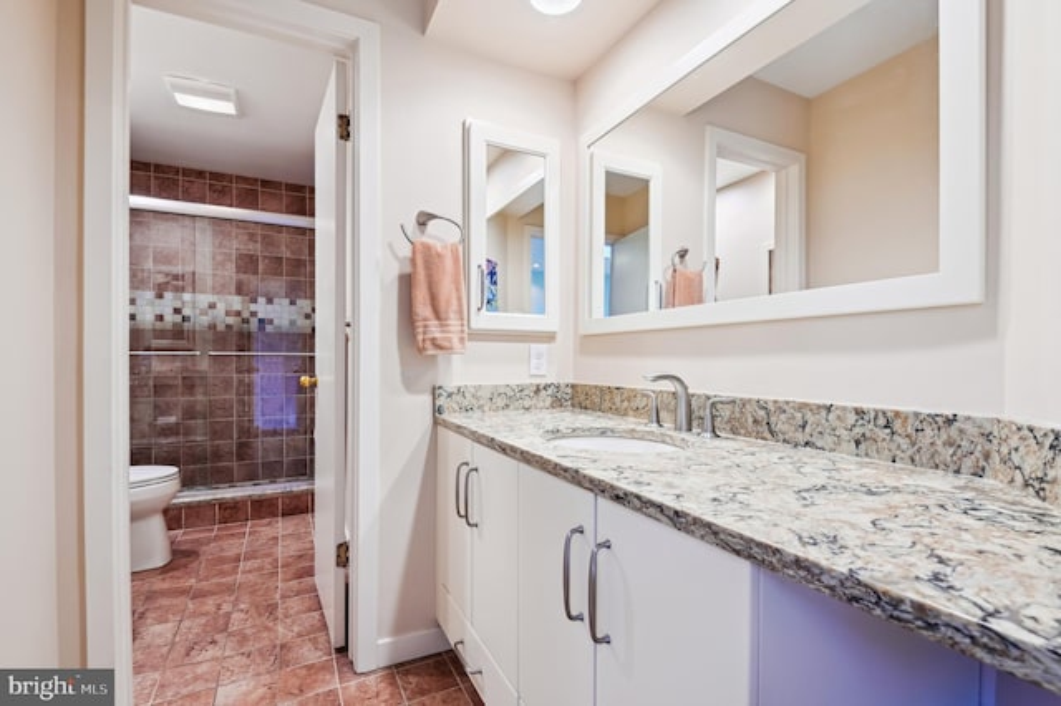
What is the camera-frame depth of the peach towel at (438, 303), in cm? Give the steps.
Opposite edges: (435, 239), (439, 353)
Physical size across the view ≈ 37.3 cm
Size in the image = √((439 − 435)² + (353 − 239)²) = 114 px
Focal length ≈ 490 px
Depth = focal length × physical size ÷ size in the image = 490 × 37.3 ÷ 114 = 160.3 cm
